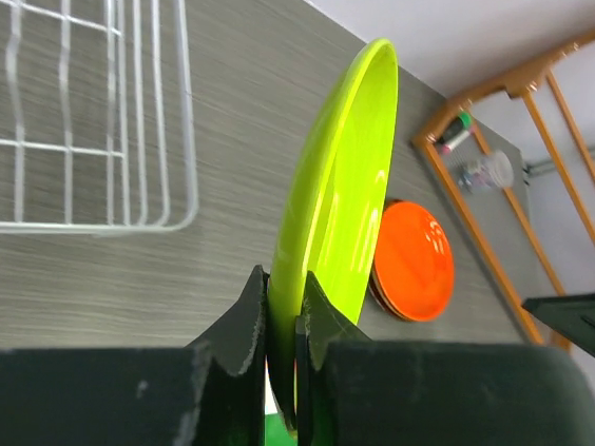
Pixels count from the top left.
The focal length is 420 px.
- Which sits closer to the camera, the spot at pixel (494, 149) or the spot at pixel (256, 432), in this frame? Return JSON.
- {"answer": "spot at pixel (256, 432)"}
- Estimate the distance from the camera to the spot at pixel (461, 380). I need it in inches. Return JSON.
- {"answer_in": 1.3}
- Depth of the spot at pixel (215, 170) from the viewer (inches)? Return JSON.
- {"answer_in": 15.9}
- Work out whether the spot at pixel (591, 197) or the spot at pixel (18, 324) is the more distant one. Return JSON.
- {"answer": "spot at pixel (591, 197)"}
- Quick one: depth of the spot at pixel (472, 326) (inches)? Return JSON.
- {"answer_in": 24.9}
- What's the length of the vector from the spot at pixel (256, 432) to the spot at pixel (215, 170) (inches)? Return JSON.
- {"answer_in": 14.2}
